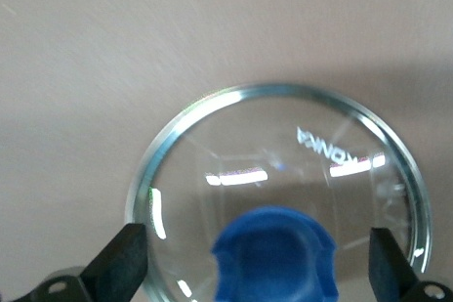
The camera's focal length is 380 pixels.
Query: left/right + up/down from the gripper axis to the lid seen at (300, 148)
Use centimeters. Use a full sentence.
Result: The alignment correction needed for the lid seen at (300, 148) in the gripper's own frame is 2.0 centimetres to the right and 3.3 centimetres up.
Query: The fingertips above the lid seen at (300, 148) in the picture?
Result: No.
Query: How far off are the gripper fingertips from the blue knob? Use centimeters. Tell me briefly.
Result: Distance from the fingertips to the blue knob: 0.7 centimetres.
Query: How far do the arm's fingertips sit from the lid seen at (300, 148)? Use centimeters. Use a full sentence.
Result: The distance separating the lid seen at (300, 148) from the fingertips is 6.8 centimetres.
